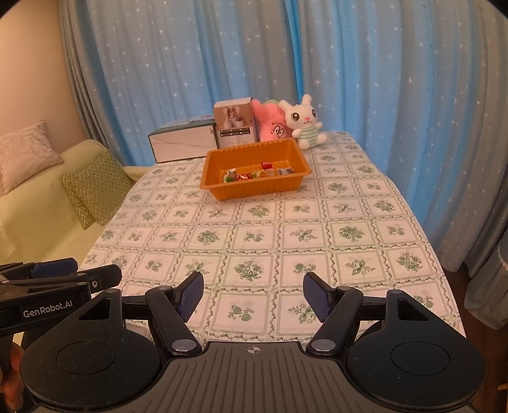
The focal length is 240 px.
(1) Grasp planning: width of the orange tray at x=281, y=152 in millimeters? No need to be exact. Leave out the unit.
Solution: 274
(2) What is the true 3D distance from the orange tray at x=281, y=152 to the green cushion at x=97, y=188 in millimeters? No need to be exact. Leave out the unit.
Solution: 1146
